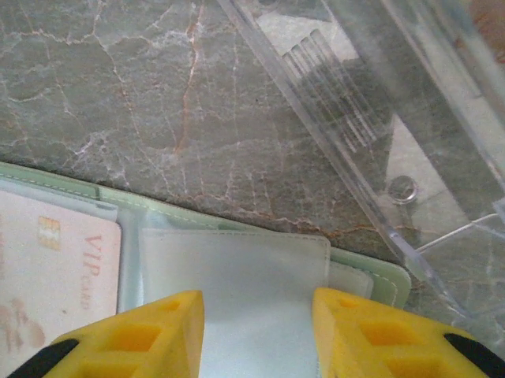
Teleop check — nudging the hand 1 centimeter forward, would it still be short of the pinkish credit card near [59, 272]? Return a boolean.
True
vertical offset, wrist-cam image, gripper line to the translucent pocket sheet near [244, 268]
It's 0.5 centimeters up.
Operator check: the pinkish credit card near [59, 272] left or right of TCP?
Left, no doubt.
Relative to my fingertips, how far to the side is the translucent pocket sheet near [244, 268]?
Probably 0.4 centimeters to the left.
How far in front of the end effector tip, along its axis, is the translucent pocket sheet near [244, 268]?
Something like 1.0 centimeters.
